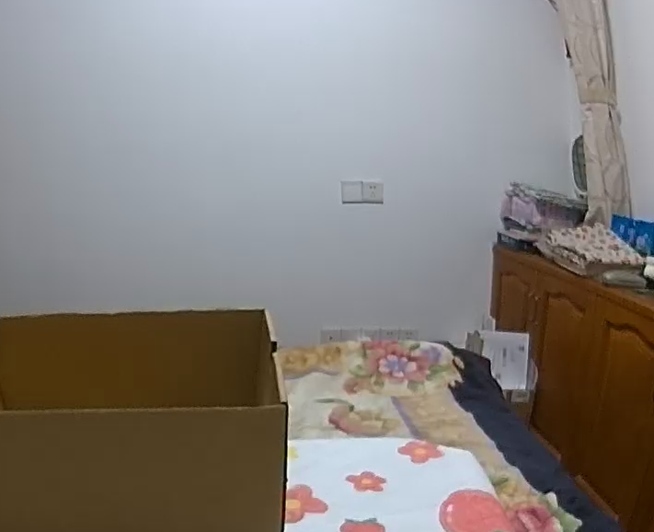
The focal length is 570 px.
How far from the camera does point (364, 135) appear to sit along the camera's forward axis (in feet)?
7.402

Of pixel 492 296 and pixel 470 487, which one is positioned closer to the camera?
pixel 470 487

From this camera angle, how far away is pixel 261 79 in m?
2.150

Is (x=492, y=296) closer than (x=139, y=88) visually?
No

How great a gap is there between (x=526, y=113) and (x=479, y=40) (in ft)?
1.197

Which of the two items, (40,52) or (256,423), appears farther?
(40,52)

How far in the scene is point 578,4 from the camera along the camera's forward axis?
6.296 feet

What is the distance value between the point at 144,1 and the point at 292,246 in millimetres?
1159

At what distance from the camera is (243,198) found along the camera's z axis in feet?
7.274

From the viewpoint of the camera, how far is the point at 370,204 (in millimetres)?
2309

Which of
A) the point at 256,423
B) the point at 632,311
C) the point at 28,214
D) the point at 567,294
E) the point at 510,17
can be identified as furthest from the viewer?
the point at 510,17

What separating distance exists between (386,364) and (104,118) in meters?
1.433

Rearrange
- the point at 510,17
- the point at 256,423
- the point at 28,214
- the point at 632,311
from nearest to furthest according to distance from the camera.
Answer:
1. the point at 256,423
2. the point at 632,311
3. the point at 28,214
4. the point at 510,17

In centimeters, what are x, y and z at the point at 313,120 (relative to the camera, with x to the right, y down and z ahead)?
(-3.3, -57.9, 221.1)

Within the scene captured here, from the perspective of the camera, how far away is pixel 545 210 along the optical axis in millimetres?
2133

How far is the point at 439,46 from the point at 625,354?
1410mm

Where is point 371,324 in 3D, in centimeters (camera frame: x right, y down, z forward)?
(18.8, 24.1, 240.1)

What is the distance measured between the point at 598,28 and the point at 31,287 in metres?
2.537

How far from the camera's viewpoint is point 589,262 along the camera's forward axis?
1718 millimetres

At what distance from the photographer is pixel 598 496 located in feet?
5.117

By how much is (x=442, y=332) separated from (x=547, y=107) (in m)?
1.134

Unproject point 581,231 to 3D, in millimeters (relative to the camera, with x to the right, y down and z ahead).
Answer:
(946, -169, 1949)

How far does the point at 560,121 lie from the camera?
7.817 ft
